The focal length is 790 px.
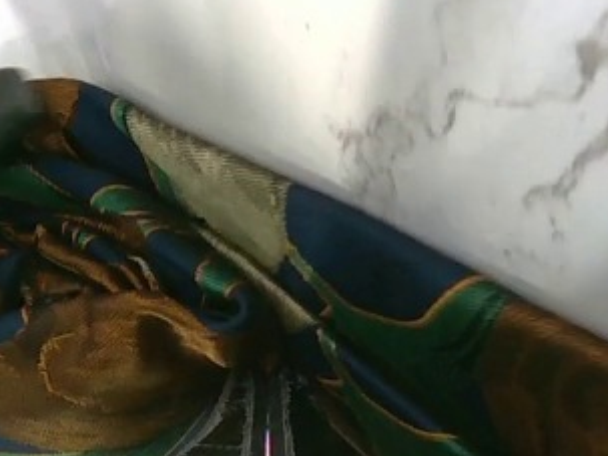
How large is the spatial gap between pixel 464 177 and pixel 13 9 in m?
0.11

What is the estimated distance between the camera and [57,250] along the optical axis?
0.14 meters

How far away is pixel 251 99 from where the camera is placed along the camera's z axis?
109 millimetres

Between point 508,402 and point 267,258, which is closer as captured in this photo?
point 508,402

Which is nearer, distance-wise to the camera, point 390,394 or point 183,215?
point 390,394

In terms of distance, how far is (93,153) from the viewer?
145 mm

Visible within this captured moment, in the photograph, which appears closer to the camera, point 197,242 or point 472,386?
point 472,386

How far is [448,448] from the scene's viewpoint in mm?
104

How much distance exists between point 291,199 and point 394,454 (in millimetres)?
39

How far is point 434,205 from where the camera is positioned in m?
0.09

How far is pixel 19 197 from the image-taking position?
0.14 meters

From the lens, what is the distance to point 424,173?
91 mm

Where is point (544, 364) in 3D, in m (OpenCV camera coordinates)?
(0.027, 0.015, 0.088)

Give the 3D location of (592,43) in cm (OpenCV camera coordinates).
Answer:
(2.3, -1.5, 6.4)

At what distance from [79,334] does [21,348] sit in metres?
0.01

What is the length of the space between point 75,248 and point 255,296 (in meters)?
0.04

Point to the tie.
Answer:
(97, 356)

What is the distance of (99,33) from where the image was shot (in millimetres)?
133
